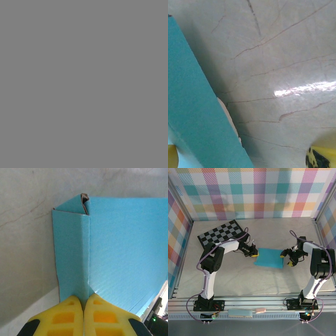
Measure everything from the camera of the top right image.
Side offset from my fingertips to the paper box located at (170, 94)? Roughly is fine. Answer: Looks like 3 centimeters left.
